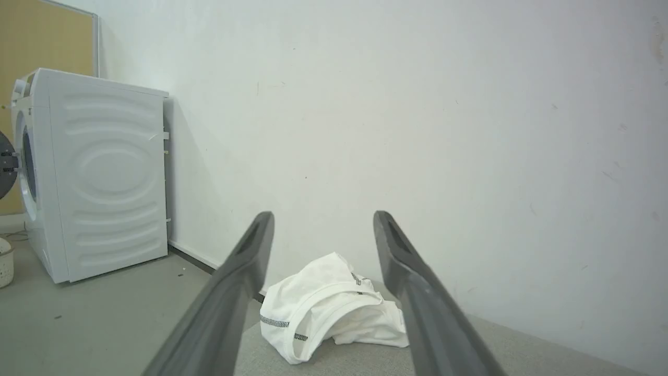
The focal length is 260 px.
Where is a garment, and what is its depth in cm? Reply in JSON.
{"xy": [329, 308], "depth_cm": 38.0}
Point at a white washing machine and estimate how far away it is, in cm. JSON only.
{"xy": [94, 178], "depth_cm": 109.0}
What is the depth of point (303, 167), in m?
0.901
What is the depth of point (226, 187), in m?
1.159
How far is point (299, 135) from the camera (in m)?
0.894
